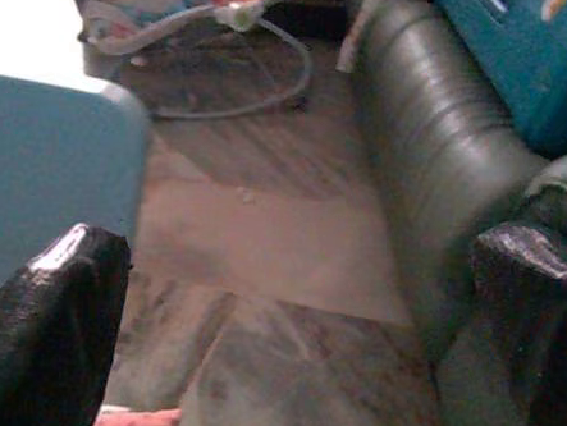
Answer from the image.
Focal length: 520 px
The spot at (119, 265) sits 4 in from the camera.
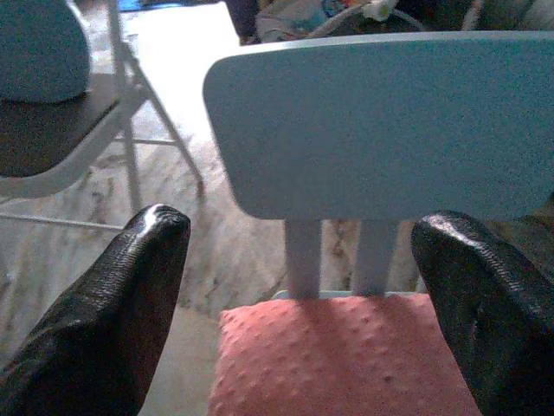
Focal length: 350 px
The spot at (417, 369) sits 15 in from the camera.
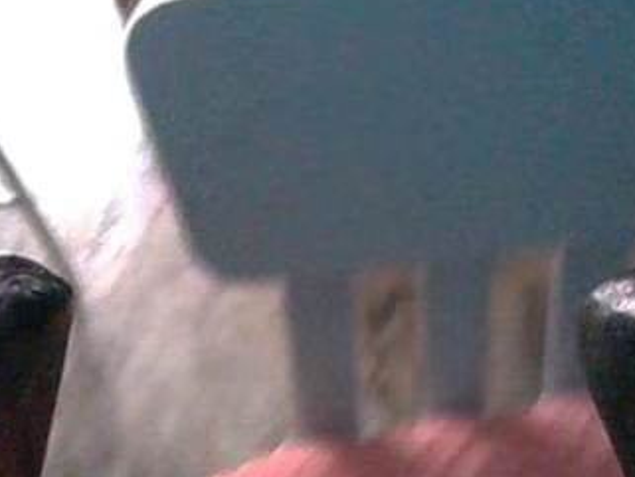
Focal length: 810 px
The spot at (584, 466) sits 20 in from the camera.
